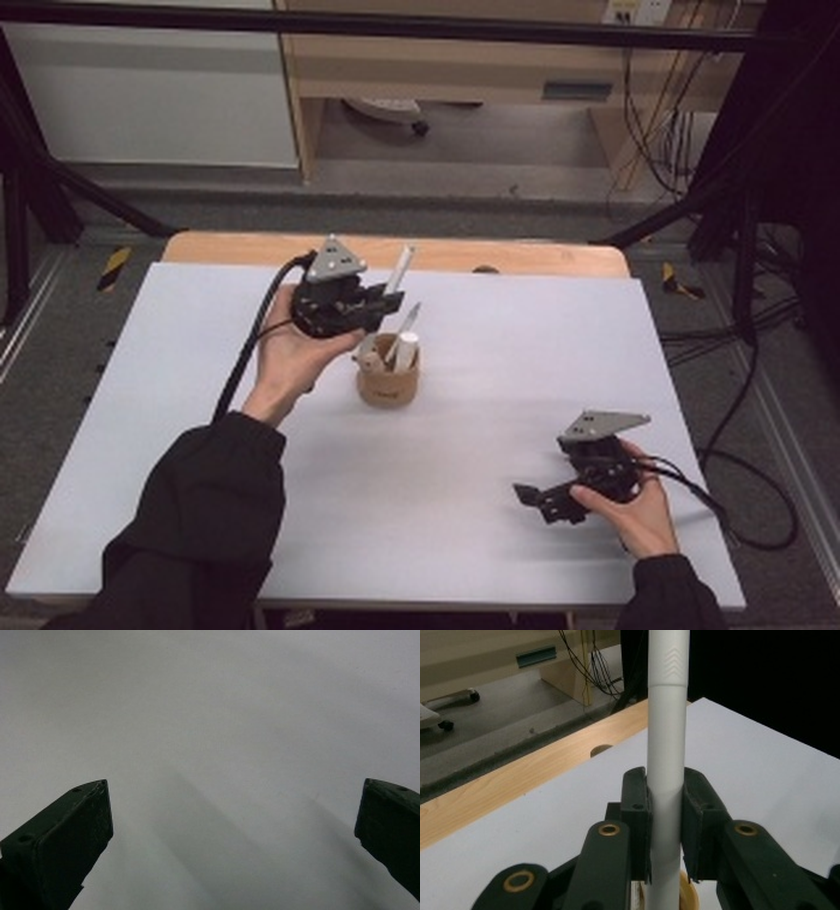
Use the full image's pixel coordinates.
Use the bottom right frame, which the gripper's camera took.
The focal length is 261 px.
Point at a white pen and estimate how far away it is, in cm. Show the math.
Position in the image: (666, 751)
Edges: (647, 773), (683, 774)
Size in the image = √((683 − 647)² + (774 − 773)²) = 36 px
True size ≈ 1.3 cm
Depth = focal length × true size / size in the image = 261 × 1.3 / 36 = 9.4 cm
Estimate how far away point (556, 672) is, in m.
1.78
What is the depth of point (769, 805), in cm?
34.2
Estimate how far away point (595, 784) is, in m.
0.36
